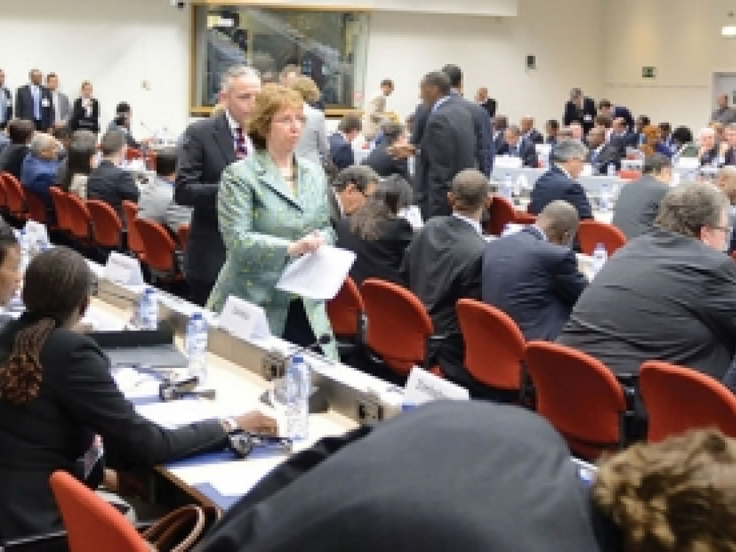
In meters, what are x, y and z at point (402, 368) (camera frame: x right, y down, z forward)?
(0.16, 0.43, 5.50)

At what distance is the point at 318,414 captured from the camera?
3.67 metres

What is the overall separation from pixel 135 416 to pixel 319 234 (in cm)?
149

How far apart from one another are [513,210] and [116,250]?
9.89ft

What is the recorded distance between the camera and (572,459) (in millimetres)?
1368

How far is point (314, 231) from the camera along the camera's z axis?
14.5 ft

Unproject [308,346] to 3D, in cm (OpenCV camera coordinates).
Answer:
(-23, 27, 452)

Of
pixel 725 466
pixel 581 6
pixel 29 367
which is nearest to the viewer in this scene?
pixel 725 466

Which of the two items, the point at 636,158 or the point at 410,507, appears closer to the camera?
the point at 410,507

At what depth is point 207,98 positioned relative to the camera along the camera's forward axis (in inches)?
750

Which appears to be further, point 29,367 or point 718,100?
point 718,100

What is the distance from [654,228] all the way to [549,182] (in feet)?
13.4

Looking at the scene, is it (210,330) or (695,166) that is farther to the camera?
(695,166)

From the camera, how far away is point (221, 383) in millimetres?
4034

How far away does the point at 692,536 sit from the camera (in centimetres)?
115

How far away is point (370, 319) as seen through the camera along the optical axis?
5468 millimetres

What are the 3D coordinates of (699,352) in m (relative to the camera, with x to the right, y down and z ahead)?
(1.23, 0.28, 4.45)

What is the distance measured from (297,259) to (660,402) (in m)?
1.38

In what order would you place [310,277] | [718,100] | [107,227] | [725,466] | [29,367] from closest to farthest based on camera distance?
[725,466], [29,367], [310,277], [107,227], [718,100]

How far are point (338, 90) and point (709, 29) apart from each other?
6.54 meters

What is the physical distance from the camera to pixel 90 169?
31.4 feet

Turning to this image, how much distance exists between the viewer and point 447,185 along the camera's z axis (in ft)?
27.2

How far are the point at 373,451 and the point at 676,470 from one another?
0.31 metres
